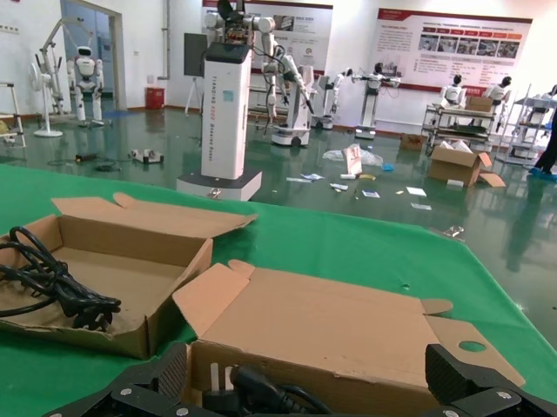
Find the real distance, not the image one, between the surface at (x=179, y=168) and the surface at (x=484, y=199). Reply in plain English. Measured in 3D, the distance from the surface at (x=179, y=168) to the surface at (x=484, y=199) is 3.52m.
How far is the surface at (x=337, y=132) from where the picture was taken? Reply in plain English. The distance from the camera to the surface at (x=337, y=132) is 6.96m.
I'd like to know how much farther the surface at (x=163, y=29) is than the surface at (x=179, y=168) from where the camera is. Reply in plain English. The distance from the camera to the surface at (x=163, y=29) minus the distance to the surface at (x=179, y=168) comes out to 2.73m.
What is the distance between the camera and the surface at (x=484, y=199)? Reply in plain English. From the lens, the surface at (x=484, y=199) is about 3.93m away.
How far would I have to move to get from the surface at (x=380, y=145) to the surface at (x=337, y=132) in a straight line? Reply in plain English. The Euclidean distance from the surface at (x=380, y=145) to the surface at (x=337, y=132) measures 1.06m.
